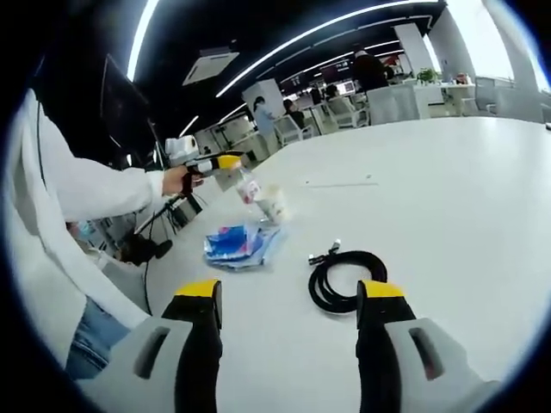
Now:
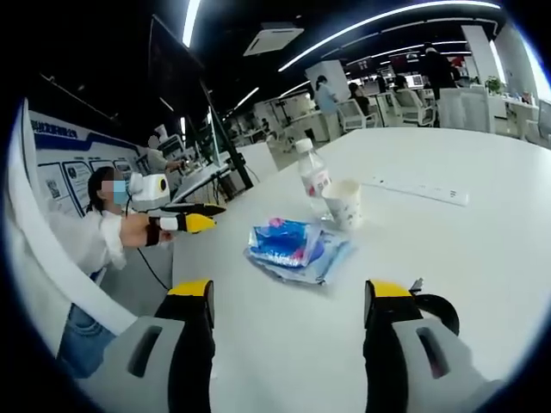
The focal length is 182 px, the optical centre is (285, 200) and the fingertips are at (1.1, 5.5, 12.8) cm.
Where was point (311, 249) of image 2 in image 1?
[252, 242]
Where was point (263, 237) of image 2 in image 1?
[215, 242]
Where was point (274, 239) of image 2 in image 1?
[223, 241]
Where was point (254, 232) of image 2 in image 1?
[207, 240]
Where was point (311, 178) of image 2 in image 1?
[244, 189]
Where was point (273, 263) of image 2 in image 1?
[226, 260]
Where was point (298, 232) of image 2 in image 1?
[241, 232]
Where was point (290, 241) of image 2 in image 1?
[235, 239]
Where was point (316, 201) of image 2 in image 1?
[252, 207]
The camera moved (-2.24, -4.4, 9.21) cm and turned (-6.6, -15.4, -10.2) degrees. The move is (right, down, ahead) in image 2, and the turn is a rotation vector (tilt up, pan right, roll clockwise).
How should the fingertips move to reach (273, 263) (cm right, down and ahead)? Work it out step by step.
In image 1: (226, 260)
Lens distortion: small
Corrected for the turn = (226, 260) rotated by (6.6, 15.4, 10.2) degrees = (271, 229)
Disparity in y = 229 - 263 = -34 px
Pixels from centre = 229 - 200 = 29 px
Depth = (focal length * move down - pixels from centre * move ahead) / disparity = (182 * (-4.4) - 29 * 9.21) / (-34) = (-800.8 - 267.09) / (-34) = -1067.89 / (-34) = 31.4 cm
Right of the camera ~ -2.2 cm
Down from the camera ~ 11.4 cm
From the fingertips = (right, down, depth) - fingertips = (-2.2, 11.4, 31.4) - (1.1, 5.5, 12.8) = (-3.3, 5.9, 18.6) cm
Is that point where the fingertips would close? no
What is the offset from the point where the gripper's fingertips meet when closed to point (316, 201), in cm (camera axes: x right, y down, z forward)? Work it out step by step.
In image 1: (252, 207)
Lens distortion: small
Corrected for the turn = (252, 207) rotated by (6.6, 15.4, 10.2) degrees = (302, 184)
Disparity in y = 184 - 201 = -17 px
Pixels from centre = 184 - 200 = -16 px
Depth = (focal length * move down - pixels from centre * move ahead) / disparity = (182 * (-4.4) - (-16) * 9.21) / (-17) = (-800.8 - (-147.36)) / (-17) = -653.44 / (-17) = 38.4 cm
Right of the camera = (x - centre x) * depth / focal length = (316 - 285) * 38.4 / 182 = 6.5 cm
Down from the camera = (y - centre y) * depth / focal length = (201 - 200) * 38.4 / 182 = 0.2 cm
From the fingertips = (right, down, depth) - fingertips = (6.5, 0.2, 38.4) - (1.1, 5.5, 12.8) = (5.4, -5.3, 25.6) cm
Is that point where the fingertips would close? no
